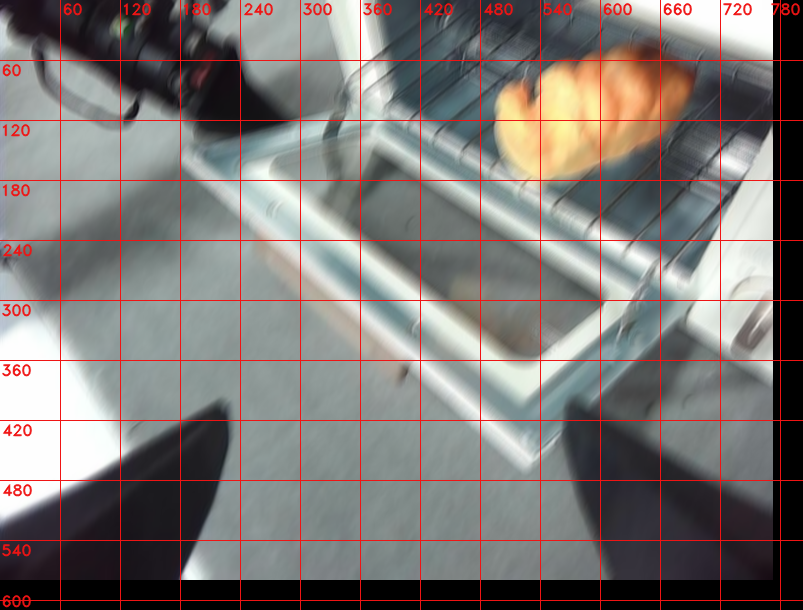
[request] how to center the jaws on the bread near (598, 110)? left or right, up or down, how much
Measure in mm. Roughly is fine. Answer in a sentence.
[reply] In the wrist camera view, aligning the jaws with the bread near (598, 110) takes a move of 107mm to the right and 55mm up.
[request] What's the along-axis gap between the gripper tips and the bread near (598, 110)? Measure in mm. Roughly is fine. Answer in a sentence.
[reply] Along the gripper's pointing direction, the bread near (598, 110) lies ahead of the fingertips by 201mm.
